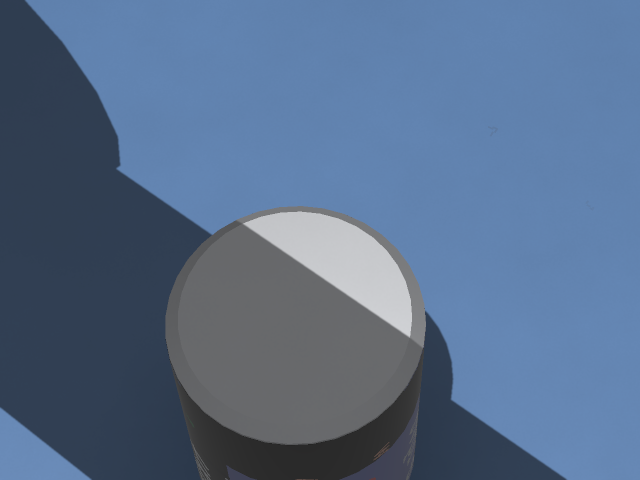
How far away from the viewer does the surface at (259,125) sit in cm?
roughly 61.7 centimeters
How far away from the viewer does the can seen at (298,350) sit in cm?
roughly 45.5 centimeters
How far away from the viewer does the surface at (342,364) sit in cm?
roughly 45.3 centimeters
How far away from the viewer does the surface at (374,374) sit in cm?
roughly 45.1 centimeters
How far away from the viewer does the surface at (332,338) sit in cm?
roughly 45.6 centimeters
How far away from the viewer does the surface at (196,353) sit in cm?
roughly 45.5 centimeters
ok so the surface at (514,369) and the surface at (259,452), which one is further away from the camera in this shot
the surface at (514,369)
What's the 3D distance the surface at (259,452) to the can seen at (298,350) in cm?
roughly 3.1 centimeters
